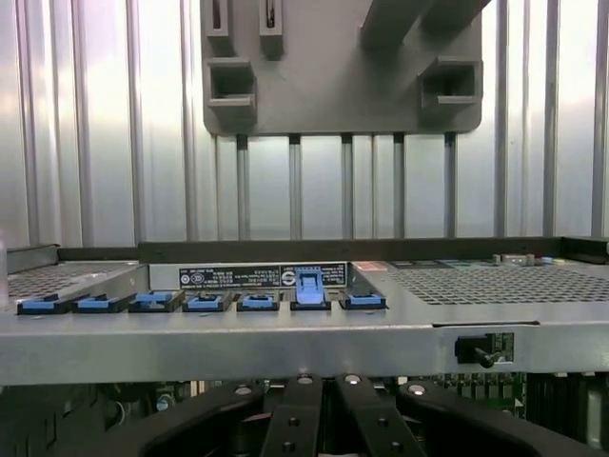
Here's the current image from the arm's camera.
**Question:** From where the camera is, is the surface at (449, 60) the more distant one compared to the surface at (165, 356)?
**Answer:** yes

**Question:** Is the surface at (589, 157) further back in the scene than the surface at (455, 98)?
**Answer:** yes

**Question:** How far from the camera would you say the surface at (20, 290) is? (Unit: m) A rough figure will do.
**Answer:** 0.18 m

**Question:** Give me the depth of the surface at (317, 136). (Unit: m) A rough figure will do.
**Answer:** 0.28 m

**Question:** From where this photo was taken, how far away is the surface at (363, 379)? (Unit: m) A rough figure will do.
**Answer:** 0.11 m

**Question:** distance from the surface at (20, 290) to the surface at (449, 60)? (Unit: m) A rough figure will do.
**Answer:** 0.28 m

